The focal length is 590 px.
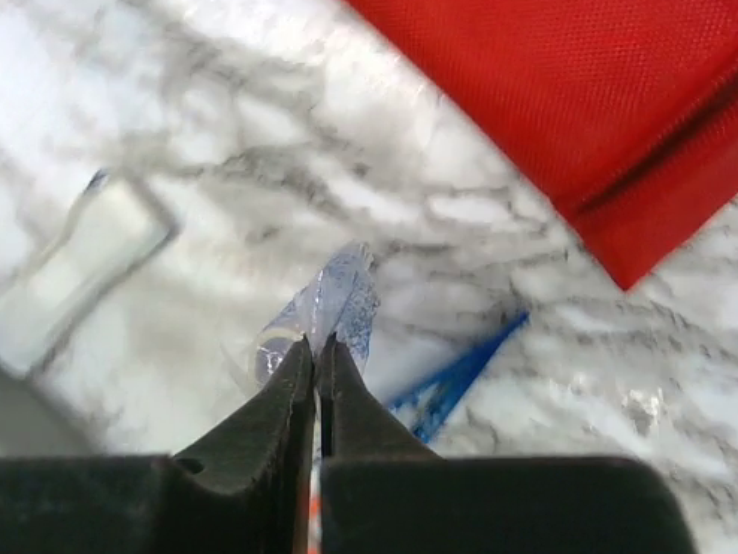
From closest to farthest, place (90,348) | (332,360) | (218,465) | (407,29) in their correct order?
(218,465) → (332,360) → (407,29) → (90,348)

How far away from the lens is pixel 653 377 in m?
0.18

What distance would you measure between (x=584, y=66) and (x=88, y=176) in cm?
15.6

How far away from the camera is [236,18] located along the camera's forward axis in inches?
6.82

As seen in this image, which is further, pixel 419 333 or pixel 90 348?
pixel 90 348

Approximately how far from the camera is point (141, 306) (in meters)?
0.20

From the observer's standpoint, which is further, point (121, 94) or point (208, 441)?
point (121, 94)

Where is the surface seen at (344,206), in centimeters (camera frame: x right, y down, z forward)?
(-0.8, -2.2, 18.3)

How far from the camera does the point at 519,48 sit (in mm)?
143

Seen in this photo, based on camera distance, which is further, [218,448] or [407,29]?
[407,29]

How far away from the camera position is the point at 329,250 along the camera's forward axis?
18.7 cm

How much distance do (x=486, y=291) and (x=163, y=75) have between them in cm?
12.1

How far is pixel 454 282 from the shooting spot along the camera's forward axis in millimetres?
184

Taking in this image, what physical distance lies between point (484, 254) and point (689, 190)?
5.7cm

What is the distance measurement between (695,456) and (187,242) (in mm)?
177

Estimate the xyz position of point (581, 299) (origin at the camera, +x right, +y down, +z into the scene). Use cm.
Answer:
(6.4, 0.7, 17.9)

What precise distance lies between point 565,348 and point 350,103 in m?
0.10

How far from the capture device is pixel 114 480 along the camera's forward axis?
0.03m

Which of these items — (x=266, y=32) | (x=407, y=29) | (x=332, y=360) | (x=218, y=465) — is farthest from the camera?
(x=266, y=32)

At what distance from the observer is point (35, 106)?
0.625ft

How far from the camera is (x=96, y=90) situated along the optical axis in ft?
0.61

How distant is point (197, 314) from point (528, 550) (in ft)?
0.60

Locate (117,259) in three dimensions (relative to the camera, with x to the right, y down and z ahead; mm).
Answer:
(-83, -6, 190)
